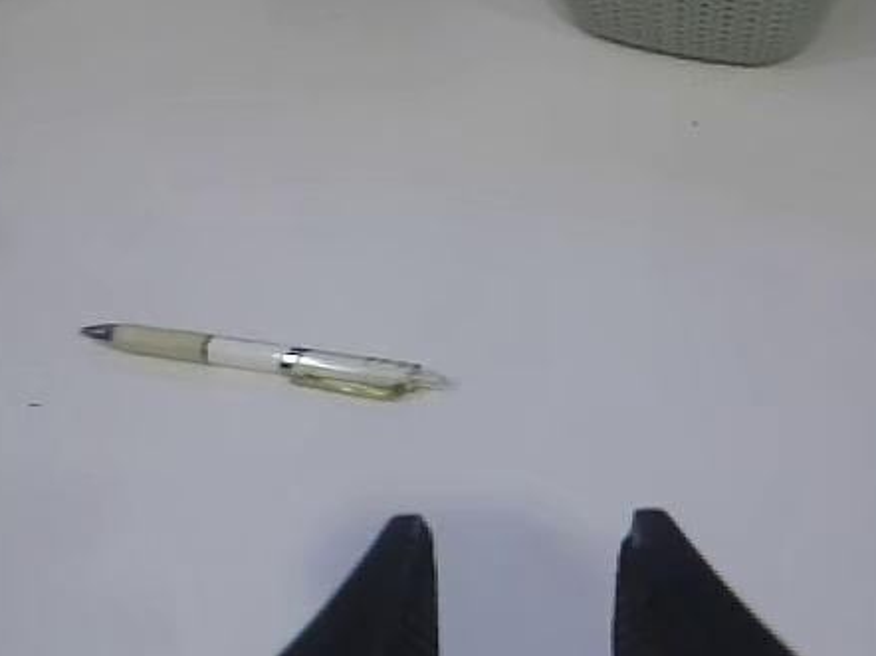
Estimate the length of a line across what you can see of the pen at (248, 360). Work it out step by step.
Physical span ≈ 15.0 cm
Edge pixels: (86, 338), (444, 387)
Apparent span = sqrt((444 - 86)^2 + (387 - 338)^2) = 361 px
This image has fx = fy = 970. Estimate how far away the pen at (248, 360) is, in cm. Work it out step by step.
Distance = focal length * physical span / apparent span = 970 * 15.0 / 361 = 40.3 cm
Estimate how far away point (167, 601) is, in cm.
33.7
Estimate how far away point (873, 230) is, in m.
0.40
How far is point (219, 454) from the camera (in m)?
0.36
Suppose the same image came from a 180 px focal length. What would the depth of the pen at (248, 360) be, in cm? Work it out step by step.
Distance = focal length * physical span / apparent span = 180 * 15.0 / 361 = 7.5 cm
